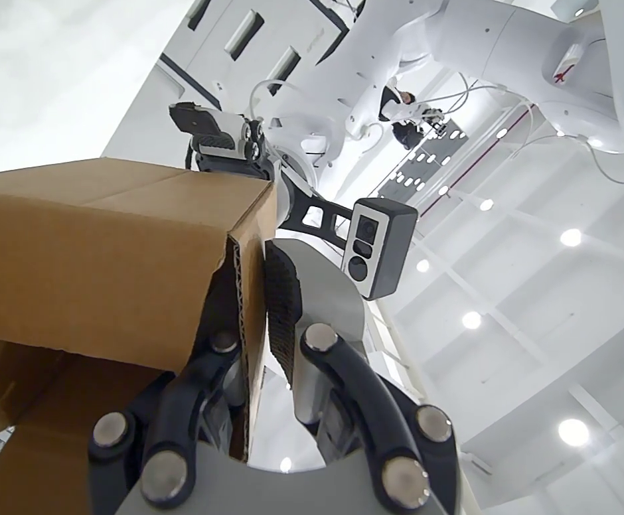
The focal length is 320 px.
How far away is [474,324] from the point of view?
5.731m

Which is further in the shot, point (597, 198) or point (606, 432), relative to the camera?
point (597, 198)

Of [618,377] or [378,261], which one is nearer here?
[378,261]

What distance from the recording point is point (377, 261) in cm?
22.6

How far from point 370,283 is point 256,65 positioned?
0.860 m

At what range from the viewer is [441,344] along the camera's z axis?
19.626ft

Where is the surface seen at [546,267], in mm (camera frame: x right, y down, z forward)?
(3865, 189, 5421)

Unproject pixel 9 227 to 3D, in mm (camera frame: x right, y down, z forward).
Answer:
(-72, -7, 68)

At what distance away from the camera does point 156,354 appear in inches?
3.28

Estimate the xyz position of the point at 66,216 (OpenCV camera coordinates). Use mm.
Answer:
(-57, -9, 69)

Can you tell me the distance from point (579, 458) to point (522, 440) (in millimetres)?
763

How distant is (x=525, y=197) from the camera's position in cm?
651.9

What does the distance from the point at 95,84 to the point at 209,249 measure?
581 mm

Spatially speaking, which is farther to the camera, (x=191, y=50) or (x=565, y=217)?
(x=565, y=217)

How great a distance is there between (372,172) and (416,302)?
3292 millimetres

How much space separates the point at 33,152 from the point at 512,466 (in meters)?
5.956

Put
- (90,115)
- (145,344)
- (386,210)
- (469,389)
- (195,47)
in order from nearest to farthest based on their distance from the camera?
1. (145,344)
2. (386,210)
3. (90,115)
4. (195,47)
5. (469,389)

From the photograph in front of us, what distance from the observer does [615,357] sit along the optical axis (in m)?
4.284

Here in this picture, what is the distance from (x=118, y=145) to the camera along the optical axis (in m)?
0.908

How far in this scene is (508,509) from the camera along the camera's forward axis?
3833mm

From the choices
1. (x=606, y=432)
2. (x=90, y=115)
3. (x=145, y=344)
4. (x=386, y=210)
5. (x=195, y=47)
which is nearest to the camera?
(x=145, y=344)

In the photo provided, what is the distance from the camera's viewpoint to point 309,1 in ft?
2.653

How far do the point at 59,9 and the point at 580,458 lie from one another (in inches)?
232.09
